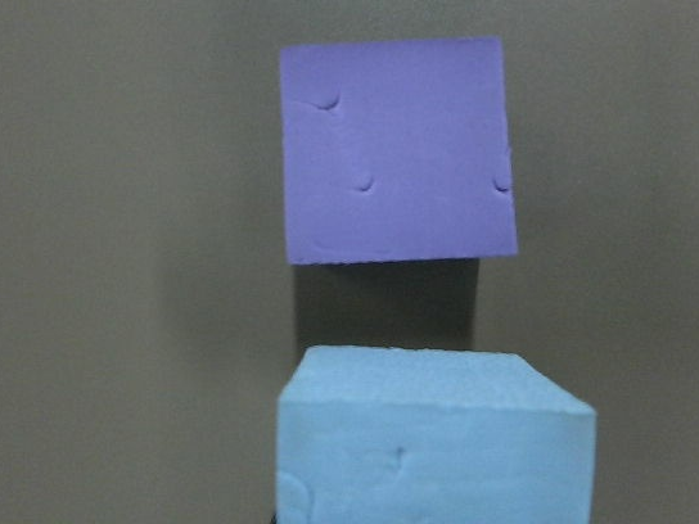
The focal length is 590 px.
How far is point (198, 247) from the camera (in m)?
0.218
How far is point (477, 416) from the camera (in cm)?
12.1
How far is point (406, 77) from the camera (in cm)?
16.0
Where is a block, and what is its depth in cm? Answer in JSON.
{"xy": [395, 434], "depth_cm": 12.0}
